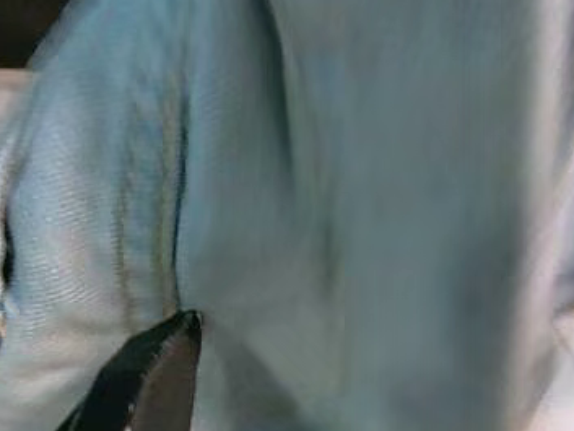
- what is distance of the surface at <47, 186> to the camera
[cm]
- 11.8 cm
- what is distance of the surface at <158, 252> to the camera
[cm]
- 11.7 cm
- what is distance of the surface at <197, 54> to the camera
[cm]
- 11.2 cm
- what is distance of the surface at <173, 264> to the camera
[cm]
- 11.7 cm
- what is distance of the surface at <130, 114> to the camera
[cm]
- 11.3 cm
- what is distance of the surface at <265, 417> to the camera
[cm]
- 13.4 cm
